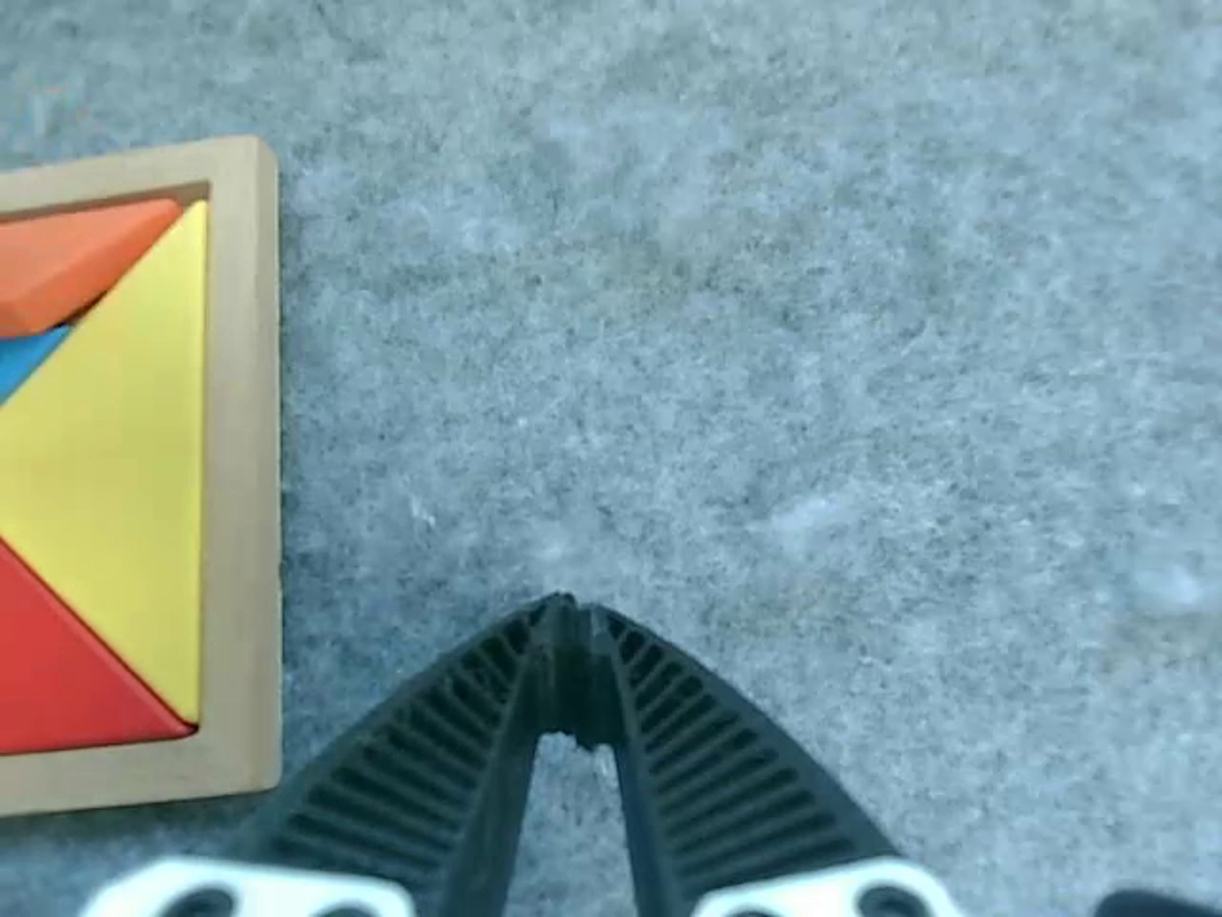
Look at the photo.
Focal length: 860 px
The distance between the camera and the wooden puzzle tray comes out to 14.9 centimeters.
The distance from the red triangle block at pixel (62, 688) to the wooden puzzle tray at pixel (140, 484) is 3.5 centimeters.
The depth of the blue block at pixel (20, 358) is 15.6 centimeters.
